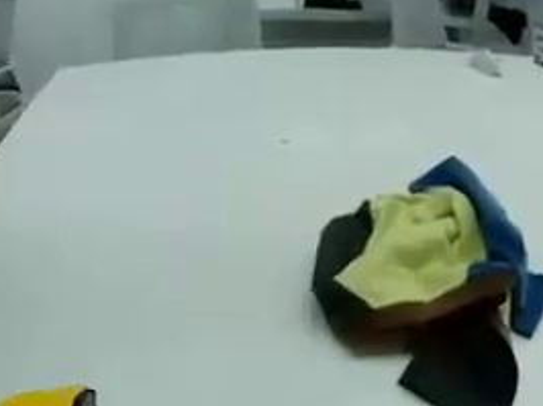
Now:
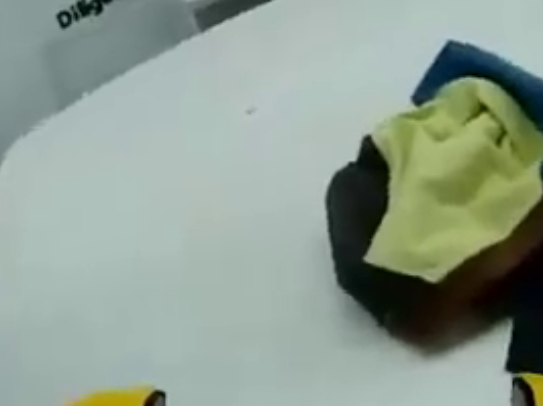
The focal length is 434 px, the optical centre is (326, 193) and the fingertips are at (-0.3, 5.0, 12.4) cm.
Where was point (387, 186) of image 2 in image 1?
[368, 238]
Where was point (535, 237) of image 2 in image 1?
[447, 307]
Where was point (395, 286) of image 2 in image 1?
[347, 301]
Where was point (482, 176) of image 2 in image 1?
[431, 256]
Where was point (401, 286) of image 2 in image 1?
[351, 303]
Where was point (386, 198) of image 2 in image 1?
[365, 245]
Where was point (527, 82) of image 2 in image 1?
[488, 206]
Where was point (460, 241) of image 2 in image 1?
[400, 290]
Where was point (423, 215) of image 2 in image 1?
[384, 265]
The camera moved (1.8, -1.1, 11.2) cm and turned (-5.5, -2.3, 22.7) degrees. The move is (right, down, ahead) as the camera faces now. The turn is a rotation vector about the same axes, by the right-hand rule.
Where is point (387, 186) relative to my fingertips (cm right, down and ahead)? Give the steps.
Same point in image 1: (368, 238)
Lens distortion: too large to triangulate
Estimated depth ≈ 26.3 cm
Right of the camera = (x - centre x) · depth / focal length = (387 - 326) · 26.3 / 434 = 3.7 cm
Down from the camera = (y - centre y) · depth / focal length = (186 - 193) · 26.3 / 434 = -0.4 cm
From the fingertips = (right, down, depth) - fingertips = (3.7, -0.4, 26.3) - (-0.3, 5.0, 12.4) = (4.0, -5.4, 13.9) cm
Between the fingers? no
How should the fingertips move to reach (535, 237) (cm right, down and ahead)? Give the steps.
Same point in image 1: (447, 307)
Lens distortion: too large to triangulate
Estimated depth ≈ 21.1 cm
Right of the camera ≈ 11.2 cm
Down from the camera ≈ 2.3 cm
From the fingertips = (right, down, depth) - fingertips = (11.2, 2.3, 21.1) - (-0.3, 5.0, 12.4) = (11.5, -2.7, 8.7) cm
Between the fingers? no
